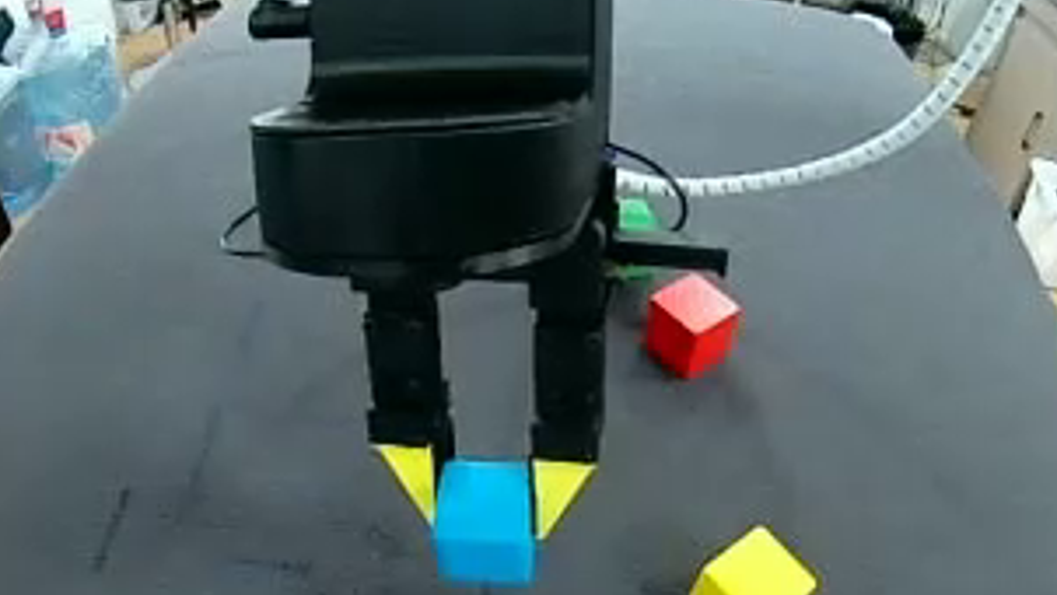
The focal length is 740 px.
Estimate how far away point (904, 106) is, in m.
0.553
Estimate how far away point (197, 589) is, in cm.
25.5
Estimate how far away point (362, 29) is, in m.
0.146
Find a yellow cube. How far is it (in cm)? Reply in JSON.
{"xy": [747, 593], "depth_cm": 24.3}
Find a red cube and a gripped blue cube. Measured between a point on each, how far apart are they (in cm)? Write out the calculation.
Red cube: pixel (694, 320), depth ≈ 32.1 cm
Gripped blue cube: pixel (484, 512), depth ≈ 23.2 cm
Offset in the image plane ≈ 10.8 cm
Depth offset = 32.1 − 23.2 = 8.9 cm
Total distance = √(offset in the image plane² + depth offset²) = √(10.8² + 8.9²) = 14.0 cm
